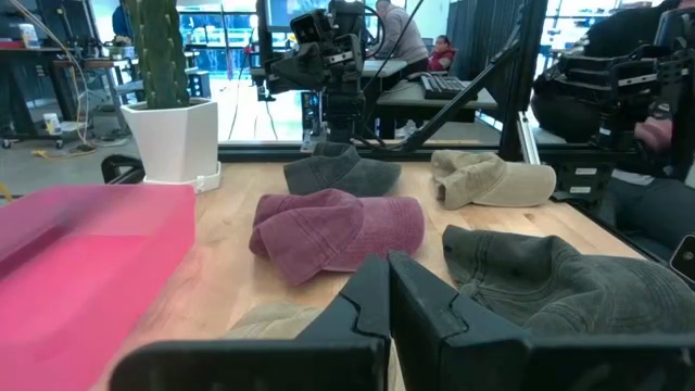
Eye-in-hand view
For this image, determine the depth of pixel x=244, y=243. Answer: 44.2 centimeters
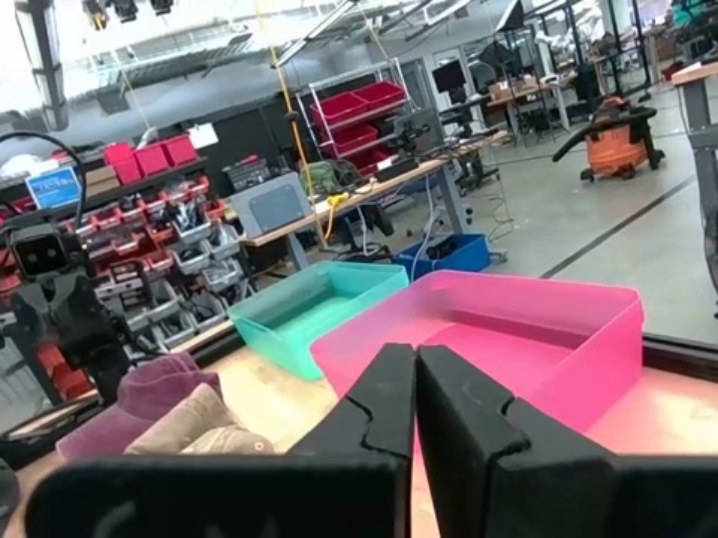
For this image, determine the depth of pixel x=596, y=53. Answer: 442.2 centimeters
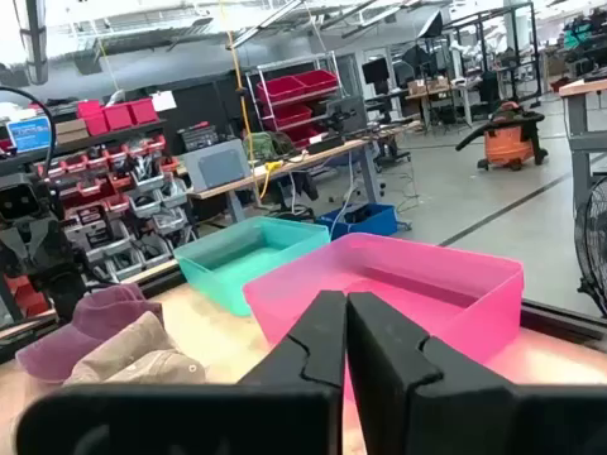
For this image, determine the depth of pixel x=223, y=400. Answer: 3.6 centimeters
